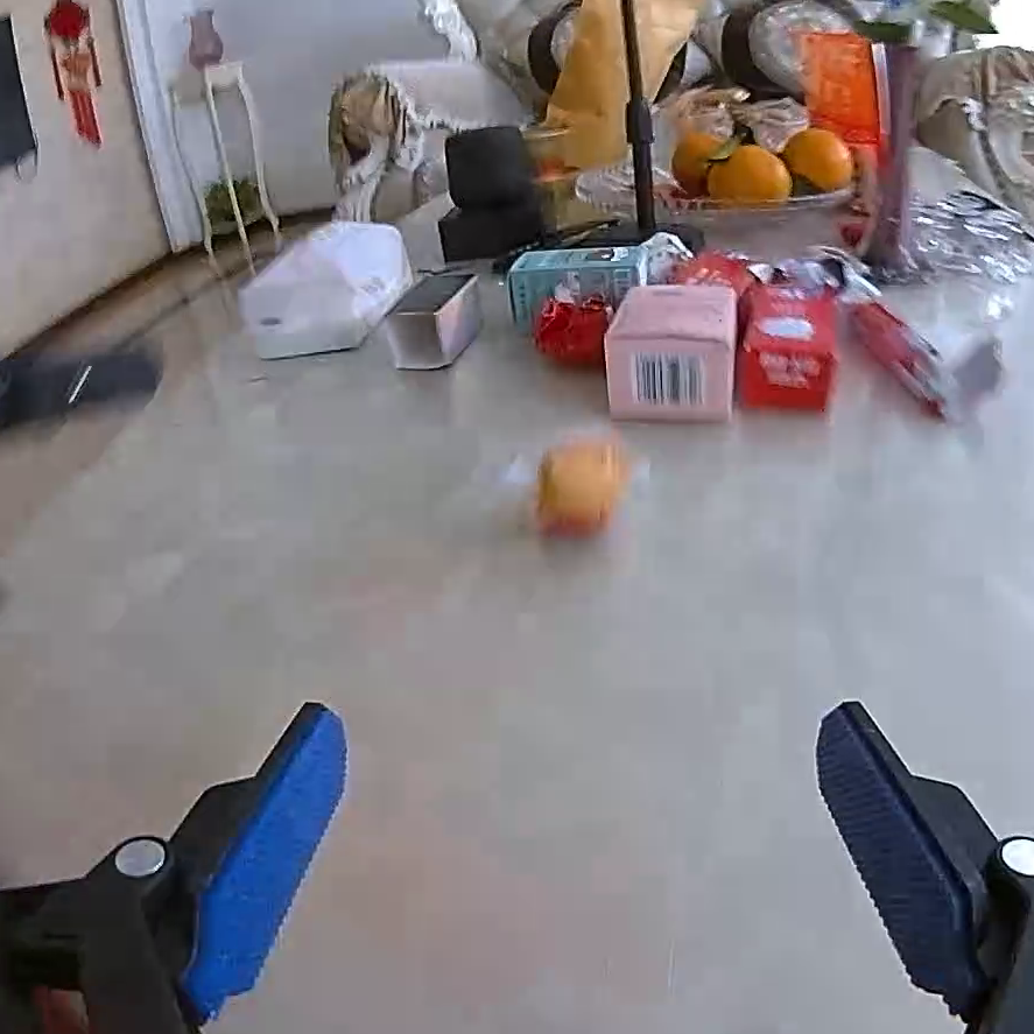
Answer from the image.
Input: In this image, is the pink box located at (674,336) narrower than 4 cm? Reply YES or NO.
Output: NO
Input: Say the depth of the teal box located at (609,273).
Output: 429 mm
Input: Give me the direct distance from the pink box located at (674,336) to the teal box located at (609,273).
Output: 122 mm
